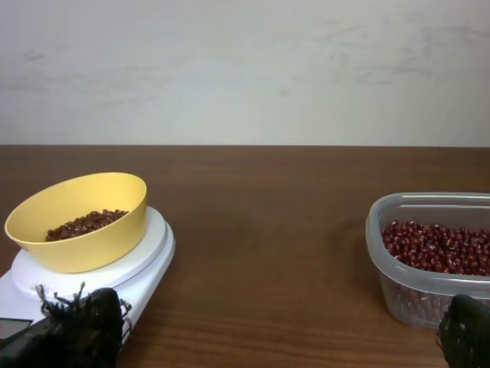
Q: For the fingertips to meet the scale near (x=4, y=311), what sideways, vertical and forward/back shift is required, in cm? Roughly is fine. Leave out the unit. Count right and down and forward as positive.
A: -24, 15, 14
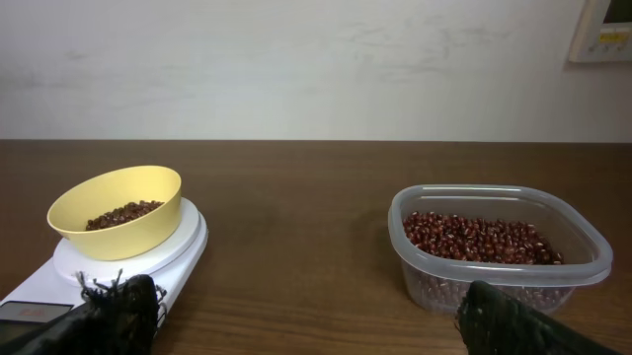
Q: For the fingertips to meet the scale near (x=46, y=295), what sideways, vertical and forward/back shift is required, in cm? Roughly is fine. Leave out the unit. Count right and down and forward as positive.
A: -24, 15, 15
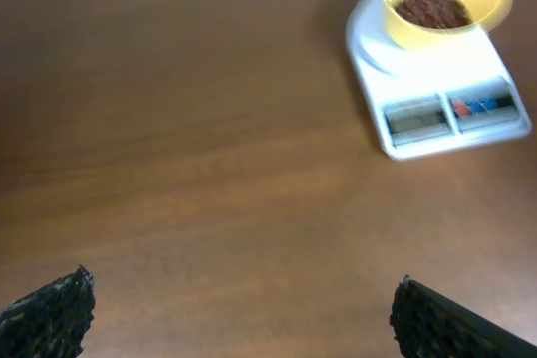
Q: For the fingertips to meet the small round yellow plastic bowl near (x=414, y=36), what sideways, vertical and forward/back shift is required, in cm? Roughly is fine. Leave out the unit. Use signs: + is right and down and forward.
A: 17, -6, 29
